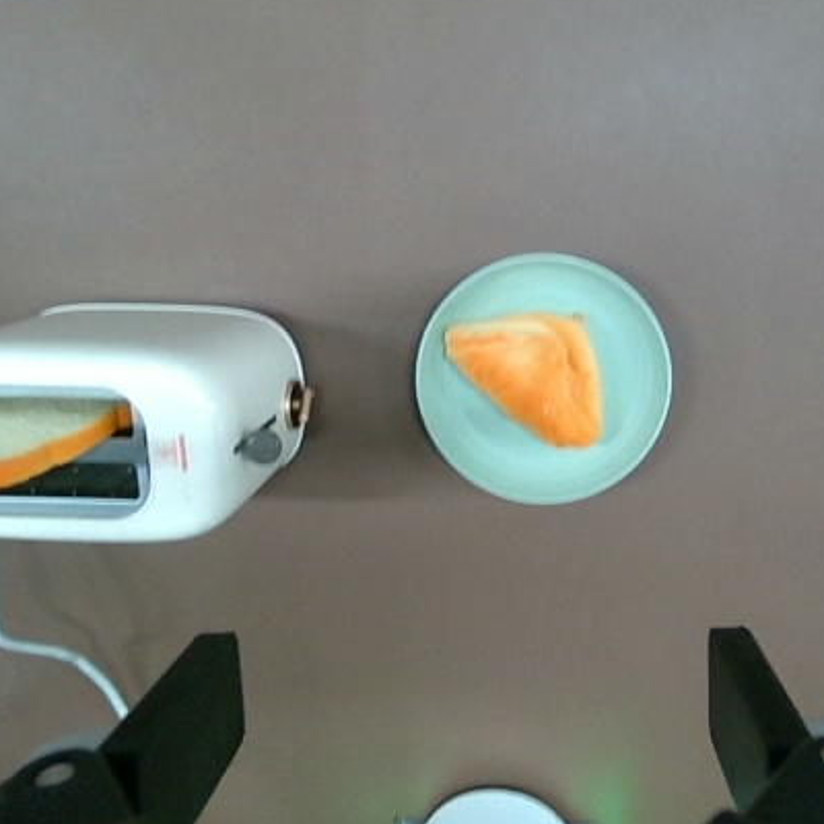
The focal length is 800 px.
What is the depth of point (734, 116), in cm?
59.6
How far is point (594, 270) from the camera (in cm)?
61.3
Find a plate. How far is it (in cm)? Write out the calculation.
Pixel: (485, 445)
Opposite edges: (417, 379), (670, 379)
Span in the image = 670 - 417 = 253 px
Physical span ≈ 20.0 cm
Depth = focal length × physical span / span in the image = 800 × 20.0 / 253 = 63.2 cm
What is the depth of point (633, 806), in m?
0.73
